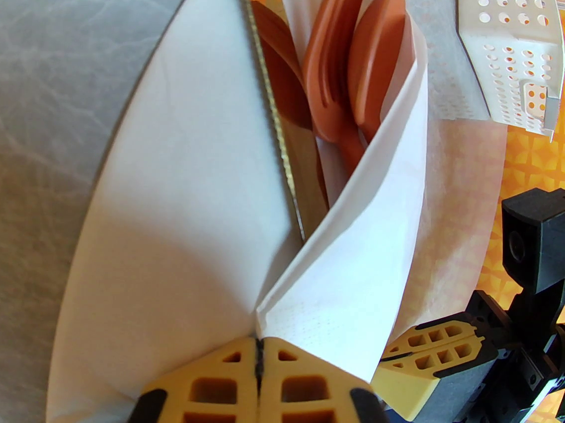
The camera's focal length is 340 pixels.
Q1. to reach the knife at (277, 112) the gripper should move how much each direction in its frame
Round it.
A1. 1 cm to the right, then 6 cm up, then 1 cm forward.

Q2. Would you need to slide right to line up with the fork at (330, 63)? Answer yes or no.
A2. Yes.

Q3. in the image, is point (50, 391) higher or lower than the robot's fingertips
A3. Lower.

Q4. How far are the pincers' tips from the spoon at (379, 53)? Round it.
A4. 9 cm.

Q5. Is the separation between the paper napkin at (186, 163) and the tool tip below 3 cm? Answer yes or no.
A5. No.

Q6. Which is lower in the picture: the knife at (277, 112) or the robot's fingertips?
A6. The robot's fingertips.

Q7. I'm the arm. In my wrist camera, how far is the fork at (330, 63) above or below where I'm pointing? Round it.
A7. 7 cm up.

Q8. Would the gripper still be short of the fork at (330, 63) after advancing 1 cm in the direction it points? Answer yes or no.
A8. Yes.

